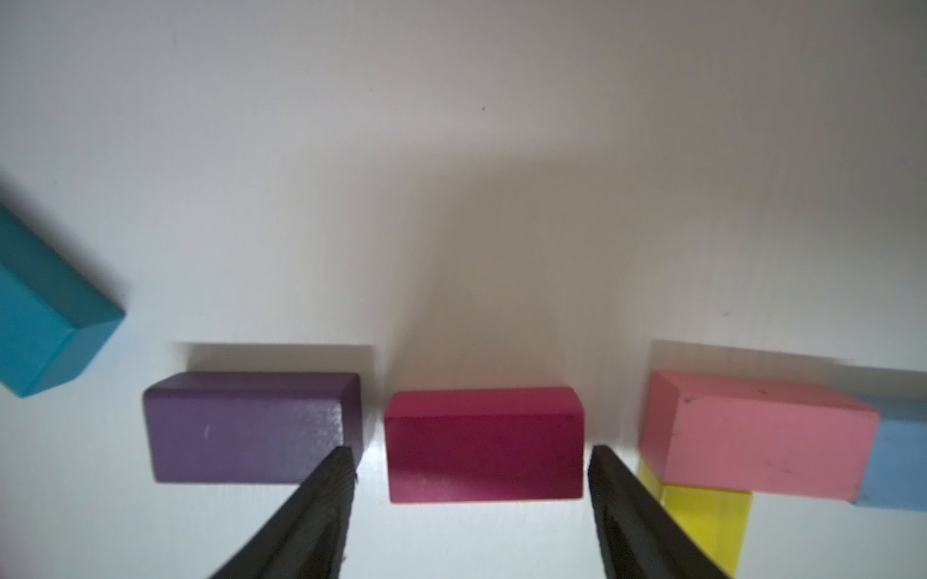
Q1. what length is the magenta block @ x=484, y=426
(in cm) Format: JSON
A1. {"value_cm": 5.8}

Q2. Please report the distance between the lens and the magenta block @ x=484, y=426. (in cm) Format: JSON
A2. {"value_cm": 9.4}

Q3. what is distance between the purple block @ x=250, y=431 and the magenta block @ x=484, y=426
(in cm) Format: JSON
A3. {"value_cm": 7.0}

